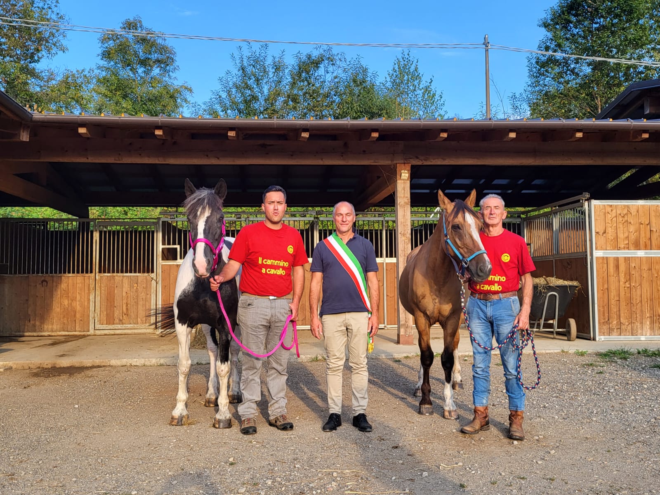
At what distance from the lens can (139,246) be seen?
11711mm

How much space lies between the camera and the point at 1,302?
33.6 feet

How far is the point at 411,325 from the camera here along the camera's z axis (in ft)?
27.5

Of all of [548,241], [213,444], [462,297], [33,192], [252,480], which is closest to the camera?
[252,480]

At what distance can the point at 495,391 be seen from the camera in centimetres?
558

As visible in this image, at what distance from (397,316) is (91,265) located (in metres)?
6.35

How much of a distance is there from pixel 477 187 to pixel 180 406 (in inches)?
364

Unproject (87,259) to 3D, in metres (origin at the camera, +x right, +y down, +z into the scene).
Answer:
(-5.10, 0.26, 11.20)

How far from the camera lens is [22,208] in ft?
102

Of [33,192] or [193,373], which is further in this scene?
[33,192]

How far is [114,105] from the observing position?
24906mm

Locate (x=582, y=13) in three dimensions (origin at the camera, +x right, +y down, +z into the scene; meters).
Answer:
(10.94, -10.16, 23.08)

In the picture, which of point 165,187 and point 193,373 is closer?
point 193,373

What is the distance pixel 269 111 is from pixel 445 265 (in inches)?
954

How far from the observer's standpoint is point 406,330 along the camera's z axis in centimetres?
830

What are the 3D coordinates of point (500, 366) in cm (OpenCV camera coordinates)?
(225, 157, 699)

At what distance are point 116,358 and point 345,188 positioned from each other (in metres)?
6.40

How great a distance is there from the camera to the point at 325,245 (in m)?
4.36

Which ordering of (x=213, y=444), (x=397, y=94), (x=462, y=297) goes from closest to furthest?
(x=213, y=444) → (x=462, y=297) → (x=397, y=94)

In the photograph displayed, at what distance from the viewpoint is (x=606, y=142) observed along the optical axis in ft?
27.7

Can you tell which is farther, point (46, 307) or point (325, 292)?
point (46, 307)

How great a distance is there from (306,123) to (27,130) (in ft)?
12.0

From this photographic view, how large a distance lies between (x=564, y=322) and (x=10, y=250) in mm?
10928
